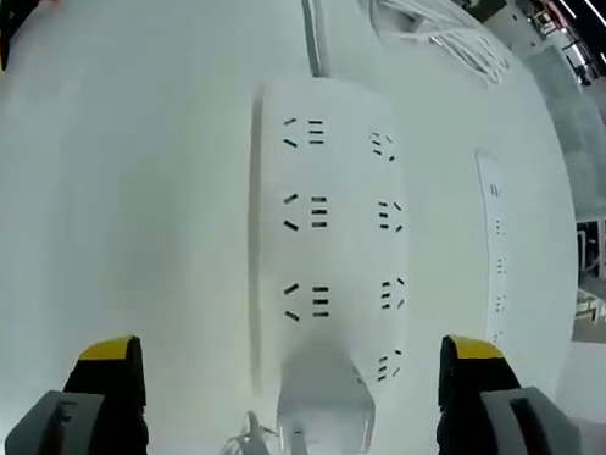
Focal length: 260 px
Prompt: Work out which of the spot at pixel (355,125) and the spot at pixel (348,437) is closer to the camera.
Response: the spot at pixel (348,437)

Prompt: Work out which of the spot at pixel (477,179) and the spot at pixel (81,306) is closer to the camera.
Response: the spot at pixel (81,306)

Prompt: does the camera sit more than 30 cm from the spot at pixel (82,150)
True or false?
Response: false

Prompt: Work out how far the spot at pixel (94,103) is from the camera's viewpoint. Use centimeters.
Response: 13 cm

